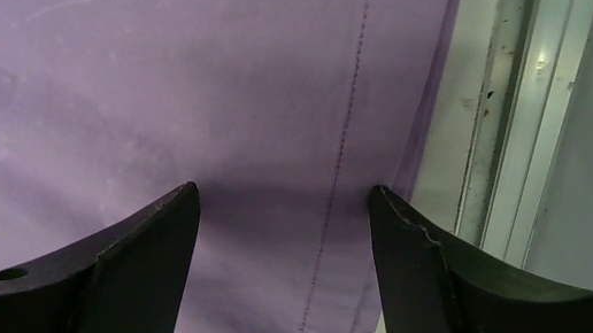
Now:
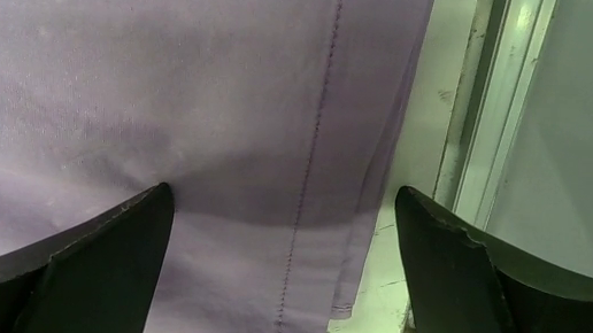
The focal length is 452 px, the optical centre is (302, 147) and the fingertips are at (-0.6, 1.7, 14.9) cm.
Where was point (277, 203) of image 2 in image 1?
[304, 221]
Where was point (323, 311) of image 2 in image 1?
out of view
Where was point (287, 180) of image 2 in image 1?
[314, 197]
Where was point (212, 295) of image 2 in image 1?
[238, 306]
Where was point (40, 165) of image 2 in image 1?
[96, 172]
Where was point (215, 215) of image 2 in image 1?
[247, 228]
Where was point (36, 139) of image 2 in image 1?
[94, 148]
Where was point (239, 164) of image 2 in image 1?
[271, 180]
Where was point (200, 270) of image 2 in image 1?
[229, 281]
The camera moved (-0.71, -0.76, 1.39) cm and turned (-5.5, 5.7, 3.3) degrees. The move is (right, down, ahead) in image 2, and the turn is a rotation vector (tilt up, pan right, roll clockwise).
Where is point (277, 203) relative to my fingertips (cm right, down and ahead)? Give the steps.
Match in image 1: (304, 221)
Lens distortion: small
Corrected for the turn = (304, 221) rotated by (5.5, -5.7, -3.3) degrees = (262, 178)
Disparity in y = 178 - 203 = -25 px
Pixels from centre = 178 - 147 = 31 px
Depth = (focal length * move down - pixels from centre * move ahead) / disparity = (452 * (-0.76) - 31 * 1.39) / (-25) = (-343.52 - 43.09) / (-25) = -386.61 / (-25) = 15.5 cm
Right of the camera = (x - centre x) * depth / focal length = (277 - 302) * 15.5 / 452 = -0.9 cm
Down from the camera = (y - centre y) * depth / focal length = (203 - 147) * 15.5 / 452 = 1.9 cm
Offset = (right, down, depth) - fingertips = (-0.9, 1.9, 15.5) - (-0.6, 1.7, 14.9) = (-0.3, 0.2, 0.6) cm
If I closed now, would that point be between the fingertips? yes
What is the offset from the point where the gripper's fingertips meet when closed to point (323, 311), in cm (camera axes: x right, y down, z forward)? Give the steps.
Match in image 1: out of view, so can't triangulate
Depth ~ 18.3 cm
Right of the camera = (x - centre x) * depth / focal length = (323 - 302) * 18.3 / 452 = 0.9 cm
Down from the camera = (y - centre y) * depth / focal length = (311 - 147) * 18.3 / 452 = 6.6 cm
Offset = (right, down, depth) - fingertips = (0.9, 6.6, 18.3) - (-0.6, 1.7, 14.9) = (1.5, 4.9, 3.4) cm
If I closed now, would that point be between the fingertips? no
